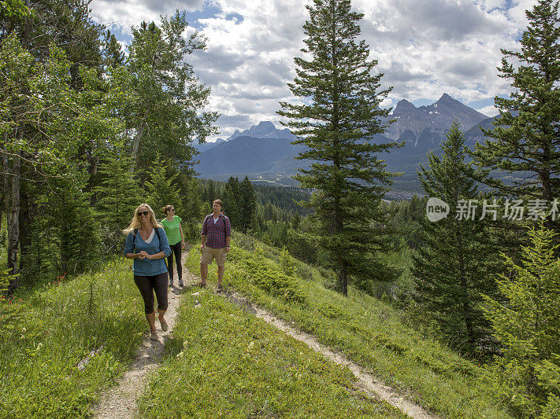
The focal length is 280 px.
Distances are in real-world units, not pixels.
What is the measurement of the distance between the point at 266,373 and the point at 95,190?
12.6 meters

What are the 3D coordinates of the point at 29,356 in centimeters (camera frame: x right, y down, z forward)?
(-371, 219, 419)

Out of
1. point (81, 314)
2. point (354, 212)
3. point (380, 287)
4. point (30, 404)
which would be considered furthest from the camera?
point (380, 287)

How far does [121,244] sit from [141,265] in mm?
9330

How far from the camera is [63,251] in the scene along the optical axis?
40.5 feet

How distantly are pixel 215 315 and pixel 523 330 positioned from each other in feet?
26.9

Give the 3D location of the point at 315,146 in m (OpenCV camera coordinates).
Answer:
(1.97, -3.45, 15.11)

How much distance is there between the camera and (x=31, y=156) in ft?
41.0

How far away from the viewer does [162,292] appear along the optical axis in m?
5.52

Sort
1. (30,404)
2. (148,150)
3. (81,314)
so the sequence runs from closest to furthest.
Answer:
(30,404) → (81,314) → (148,150)

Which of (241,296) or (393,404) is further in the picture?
(241,296)

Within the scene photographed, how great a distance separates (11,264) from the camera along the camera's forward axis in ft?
34.1

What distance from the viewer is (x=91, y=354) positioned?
14.6 feet

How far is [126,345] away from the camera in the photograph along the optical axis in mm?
4981

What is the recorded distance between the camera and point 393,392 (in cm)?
557

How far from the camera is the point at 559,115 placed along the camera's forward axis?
11299mm

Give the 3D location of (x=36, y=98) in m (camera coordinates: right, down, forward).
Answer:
(-5.53, -2.53, 6.41)

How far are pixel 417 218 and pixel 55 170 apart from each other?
18.8 meters

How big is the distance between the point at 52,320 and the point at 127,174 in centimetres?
980

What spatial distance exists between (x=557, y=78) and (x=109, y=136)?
18158mm

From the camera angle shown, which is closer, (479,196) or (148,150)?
(479,196)

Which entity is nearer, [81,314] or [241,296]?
[81,314]

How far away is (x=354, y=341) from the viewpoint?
23.0 ft
